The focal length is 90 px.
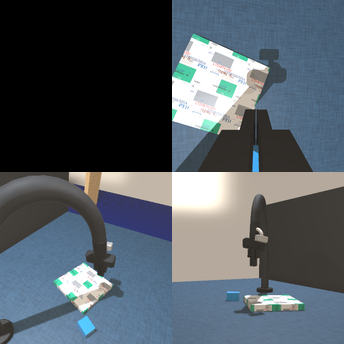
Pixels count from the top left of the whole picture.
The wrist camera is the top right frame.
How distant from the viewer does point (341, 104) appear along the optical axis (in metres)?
0.31

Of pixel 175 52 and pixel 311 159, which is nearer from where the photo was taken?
pixel 175 52

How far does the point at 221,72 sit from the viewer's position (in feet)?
0.73

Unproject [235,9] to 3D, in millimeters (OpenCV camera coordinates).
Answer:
(-66, -223, 258)

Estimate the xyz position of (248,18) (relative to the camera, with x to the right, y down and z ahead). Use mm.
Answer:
(-29, -202, 264)

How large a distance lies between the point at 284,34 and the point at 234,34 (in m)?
0.16

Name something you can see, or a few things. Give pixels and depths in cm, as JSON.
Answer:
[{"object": "box", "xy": [215, 86], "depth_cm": 21.8}]

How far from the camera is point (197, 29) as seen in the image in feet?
0.78

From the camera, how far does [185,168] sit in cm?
22.2

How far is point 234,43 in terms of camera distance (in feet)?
0.84

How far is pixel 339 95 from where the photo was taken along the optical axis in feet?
1.02

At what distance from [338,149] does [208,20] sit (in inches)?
22.76

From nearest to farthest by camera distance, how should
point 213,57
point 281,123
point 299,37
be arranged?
point 213,57, point 281,123, point 299,37

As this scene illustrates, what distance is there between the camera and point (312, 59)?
298 millimetres

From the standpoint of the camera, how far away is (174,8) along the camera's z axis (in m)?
0.23

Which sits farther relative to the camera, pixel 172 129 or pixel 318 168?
pixel 318 168

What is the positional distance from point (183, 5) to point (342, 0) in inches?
20.88

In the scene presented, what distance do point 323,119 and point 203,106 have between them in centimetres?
36.6
